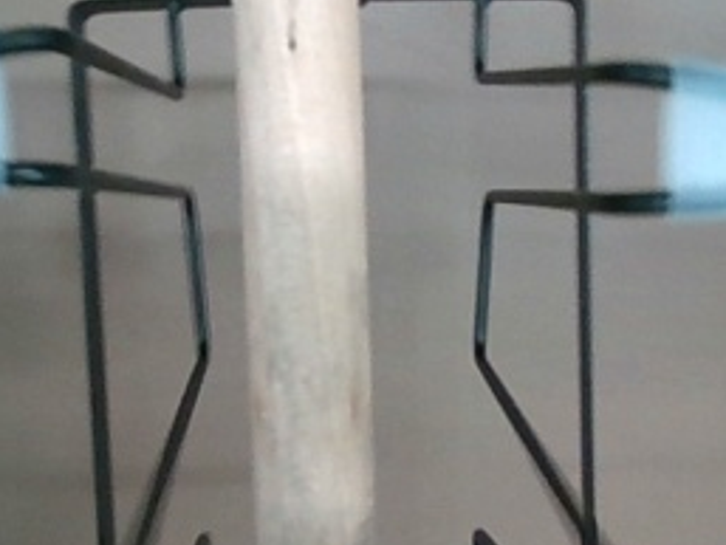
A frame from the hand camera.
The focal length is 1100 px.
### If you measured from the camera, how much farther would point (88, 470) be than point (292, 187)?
About 0.30 m.

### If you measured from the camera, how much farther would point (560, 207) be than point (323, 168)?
About 0.31 m.

